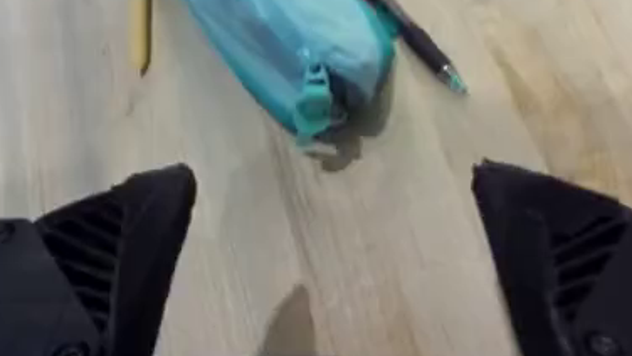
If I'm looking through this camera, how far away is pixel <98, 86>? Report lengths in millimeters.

386 mm

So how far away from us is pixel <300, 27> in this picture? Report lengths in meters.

0.282 m

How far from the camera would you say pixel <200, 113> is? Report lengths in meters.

0.365 m

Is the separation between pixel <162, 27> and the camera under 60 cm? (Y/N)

Y

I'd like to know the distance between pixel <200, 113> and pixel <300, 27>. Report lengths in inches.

4.3 in

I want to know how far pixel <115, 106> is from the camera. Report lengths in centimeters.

37.8 cm

